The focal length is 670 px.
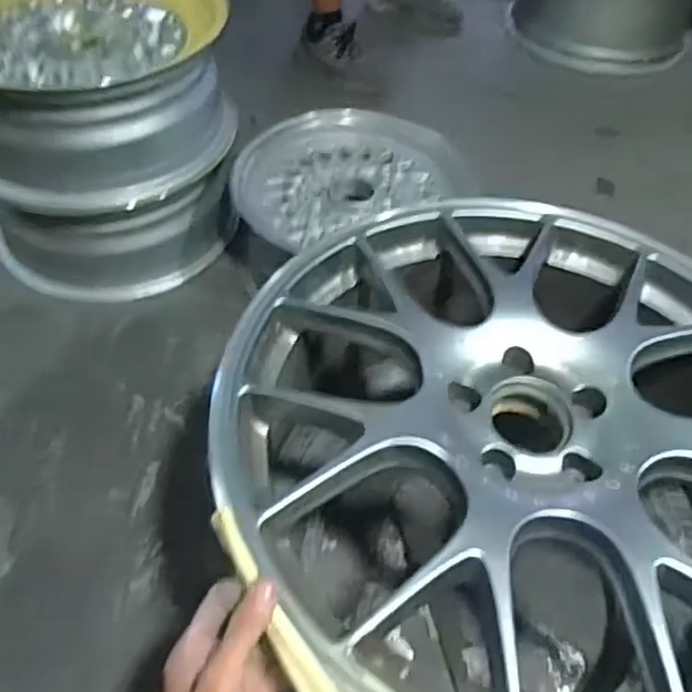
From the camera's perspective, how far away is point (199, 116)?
3.404 feet

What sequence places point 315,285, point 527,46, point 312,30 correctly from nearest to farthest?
1. point 315,285
2. point 312,30
3. point 527,46

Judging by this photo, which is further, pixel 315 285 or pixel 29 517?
pixel 29 517

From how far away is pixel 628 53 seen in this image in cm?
184.8

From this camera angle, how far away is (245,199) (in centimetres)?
103.9

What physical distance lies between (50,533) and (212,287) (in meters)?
0.453

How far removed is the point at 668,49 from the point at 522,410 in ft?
5.508

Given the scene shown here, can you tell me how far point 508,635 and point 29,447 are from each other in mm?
748

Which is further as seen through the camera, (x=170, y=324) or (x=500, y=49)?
(x=500, y=49)

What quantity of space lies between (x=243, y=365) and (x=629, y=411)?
32.5 centimetres

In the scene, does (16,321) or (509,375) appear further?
(16,321)

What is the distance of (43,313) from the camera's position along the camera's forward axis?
116.1 cm

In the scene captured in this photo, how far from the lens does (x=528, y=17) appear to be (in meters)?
1.836

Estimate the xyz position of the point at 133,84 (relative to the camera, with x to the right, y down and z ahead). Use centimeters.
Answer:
(-30.9, -38.1, 93.5)

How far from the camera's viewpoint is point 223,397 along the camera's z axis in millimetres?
540

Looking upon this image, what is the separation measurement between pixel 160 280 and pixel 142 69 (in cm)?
35.5

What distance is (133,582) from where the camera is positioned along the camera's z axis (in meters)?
0.846

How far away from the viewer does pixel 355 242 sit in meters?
0.671

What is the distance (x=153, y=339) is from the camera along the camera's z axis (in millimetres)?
1102

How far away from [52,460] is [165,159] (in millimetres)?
487

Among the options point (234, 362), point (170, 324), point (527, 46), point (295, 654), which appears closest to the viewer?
point (295, 654)

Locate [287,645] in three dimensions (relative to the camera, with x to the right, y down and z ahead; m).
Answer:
(-0.035, 0.178, 0.431)

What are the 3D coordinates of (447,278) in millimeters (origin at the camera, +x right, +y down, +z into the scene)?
(118, -80, 771)
